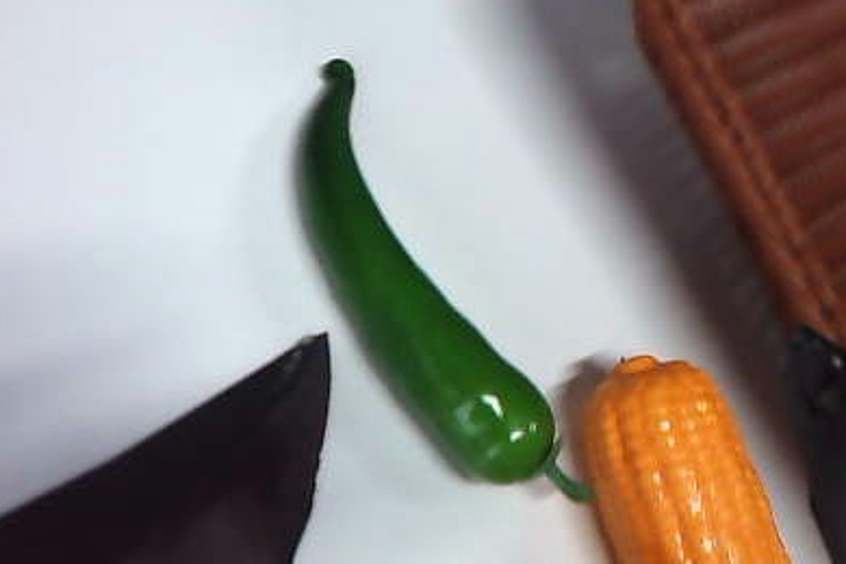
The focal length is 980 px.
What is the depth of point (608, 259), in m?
0.395
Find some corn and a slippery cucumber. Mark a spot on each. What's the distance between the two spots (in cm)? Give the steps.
Corn: at (695, 521), depth ~ 29.8 cm
Slippery cucumber: at (406, 293), depth ~ 31.5 cm
Gap in the image plane ~ 11.2 cm
Depth gap = 31.5 - 29.8 = 1.7 cm
Distance = sqrt(gap in the image plane**2 + depth gap**2) = sqrt(11.2**2 + 1.7**2) = 11.3 cm
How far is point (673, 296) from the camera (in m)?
0.402
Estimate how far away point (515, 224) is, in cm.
38.3
